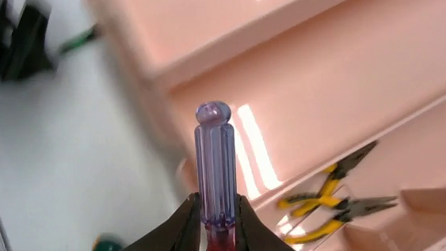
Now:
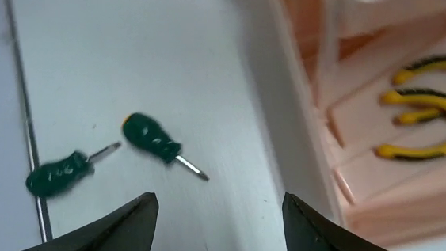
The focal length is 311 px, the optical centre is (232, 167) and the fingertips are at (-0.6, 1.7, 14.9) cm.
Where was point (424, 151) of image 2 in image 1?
[313, 234]
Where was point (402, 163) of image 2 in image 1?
[302, 244]
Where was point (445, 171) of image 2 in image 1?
[331, 242]
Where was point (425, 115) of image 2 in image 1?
[308, 208]
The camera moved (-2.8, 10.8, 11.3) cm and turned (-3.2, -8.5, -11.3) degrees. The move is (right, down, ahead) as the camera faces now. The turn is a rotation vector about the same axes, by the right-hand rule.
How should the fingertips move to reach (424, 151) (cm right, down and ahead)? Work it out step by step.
Same point in image 1: (313, 234)
Lens distortion: small
With the camera's turn undone = (313, 234) rotated by (3.2, 8.5, 11.3) degrees = (349, 239)
Disparity in y = 239 - 151 = 88 px
Pixels from centre = 239 - 167 = 72 px
Depth = (focal length · move down - pixels from centre · move ahead) / disparity = (311 · 10.8 - 72 · 11.3) / 88 = (3358.8 - 813.6) / 88 = 2545.2 / 88 = 28.9 cm
Right of the camera ≈ 18.0 cm
Down from the camera ≈ -1.5 cm
From the fingertips = (right, down, depth) - fingertips = (18.0, -1.5, 28.9) - (-0.6, 1.7, 14.9) = (18.6, -3.2, 14.0) cm
Between the fingers? no
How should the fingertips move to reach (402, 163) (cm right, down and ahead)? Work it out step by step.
Same point in image 1: (302, 244)
Lens distortion: small
With the camera's turn undone = (302, 244) rotated by (3.2, 8.5, 11.3) degrees = (335, 246)
Disparity in y = 246 - 163 = 83 px
Pixels from centre = 246 - 167 = 79 px
Depth = (focal length · move down - pixels from centre · move ahead) / disparity = (311 · 10.8 - 79 · 11.3) / 83 = (3358.8 - 892.7) / 83 = 2466.1 / 83 = 29.7 cm
Right of the camera ≈ 16.4 cm
Down from the camera ≈ -0.3 cm
From the fingertips = (right, down, depth) - fingertips = (16.4, -0.3, 29.7) - (-0.6, 1.7, 14.9) = (17.0, -2.0, 14.8) cm
Between the fingers? no
